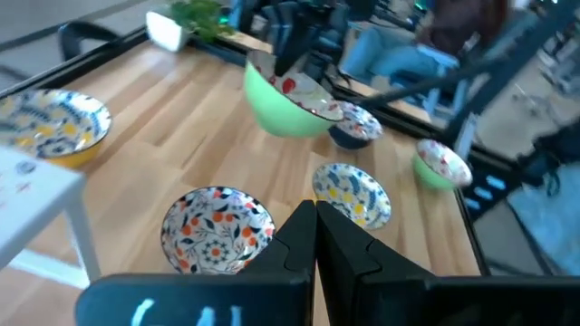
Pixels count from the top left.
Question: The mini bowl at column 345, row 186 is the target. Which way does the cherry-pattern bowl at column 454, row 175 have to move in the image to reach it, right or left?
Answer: Left

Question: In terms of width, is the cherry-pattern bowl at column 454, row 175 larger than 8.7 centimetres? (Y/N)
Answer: Y

